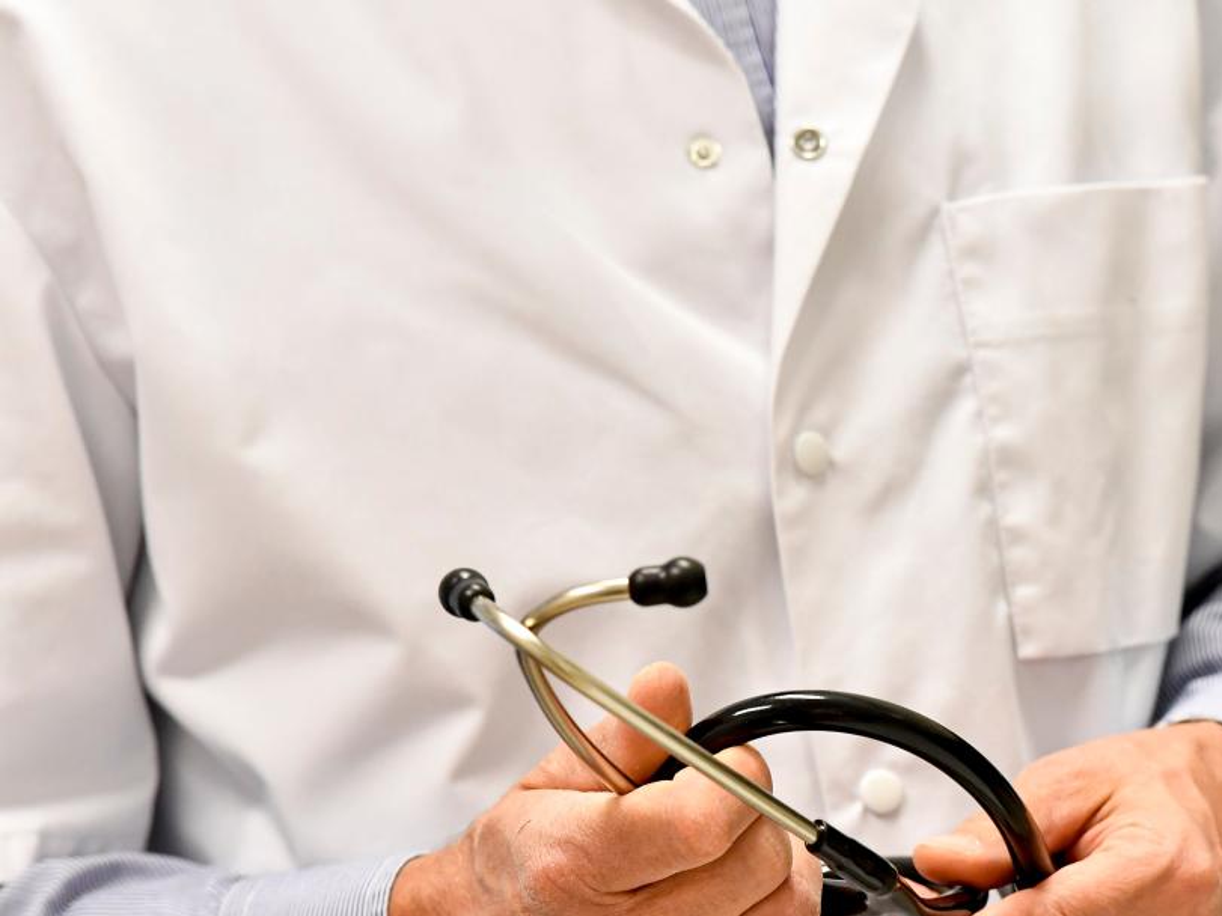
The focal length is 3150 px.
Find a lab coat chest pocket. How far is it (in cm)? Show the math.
Position in the image: (1085, 399)
Opposite edges: (1079, 186), (1097, 650)
Apparent span = sqrt((1097 - 1079)^2 + (650 - 186)^2) = 464 px
Physical span: about 15.0 cm
Depth = focal length * physical span / apparent span = 3150 * 15.0 / 464 = 101.8 cm
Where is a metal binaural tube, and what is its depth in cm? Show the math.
Position in the image: (627, 713)
Opposite edges: (473, 601), (811, 844)
Apparent span = sqrt((811 - 473)^2 + (844 - 601)^2) = 416 px
Physical span: about 10.1 cm
Depth = focal length * physical span / apparent span = 3150 * 10.1 / 416 = 76.5 cm
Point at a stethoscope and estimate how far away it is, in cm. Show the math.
Position in the image: (743, 722)
Opposite edges: (446, 576), (1029, 885)
Apparent span = sqrt((1029 - 446)^2 + (885 - 576)^2) = 660 px
Physical span: about 17.5 cm
Depth = focal length * physical span / apparent span = 3150 * 17.5 / 660 = 83.5 cm
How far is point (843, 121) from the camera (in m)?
0.980
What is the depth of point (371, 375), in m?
0.931
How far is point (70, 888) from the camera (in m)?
0.913
